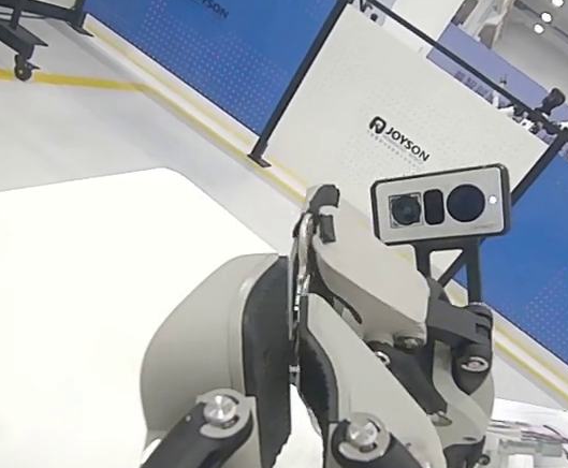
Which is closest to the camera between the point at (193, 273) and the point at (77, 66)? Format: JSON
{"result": "point at (193, 273)"}

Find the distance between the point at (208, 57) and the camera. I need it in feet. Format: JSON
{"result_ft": 10.6}

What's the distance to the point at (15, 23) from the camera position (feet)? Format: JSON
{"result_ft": 8.4}

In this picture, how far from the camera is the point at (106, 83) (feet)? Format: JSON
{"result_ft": 9.4}

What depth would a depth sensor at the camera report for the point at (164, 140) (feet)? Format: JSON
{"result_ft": 8.8}

